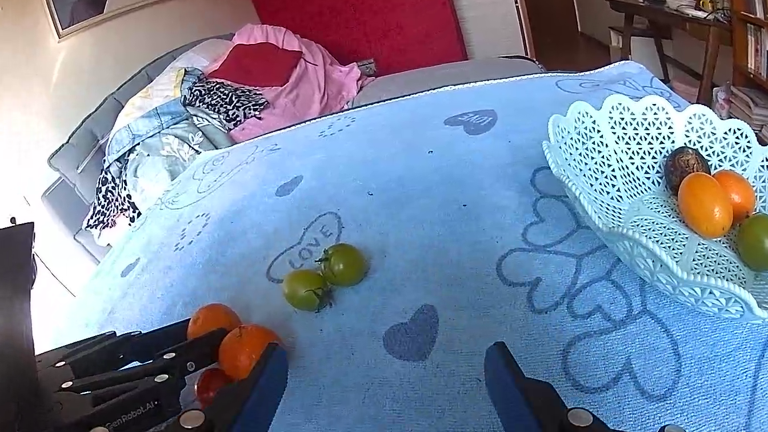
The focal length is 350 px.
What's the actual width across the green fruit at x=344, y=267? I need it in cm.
2.8 cm
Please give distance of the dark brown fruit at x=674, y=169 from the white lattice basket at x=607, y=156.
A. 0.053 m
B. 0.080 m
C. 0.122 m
A
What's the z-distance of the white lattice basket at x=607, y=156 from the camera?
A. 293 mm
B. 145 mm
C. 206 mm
C
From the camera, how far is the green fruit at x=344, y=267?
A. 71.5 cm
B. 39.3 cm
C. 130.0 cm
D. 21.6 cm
D
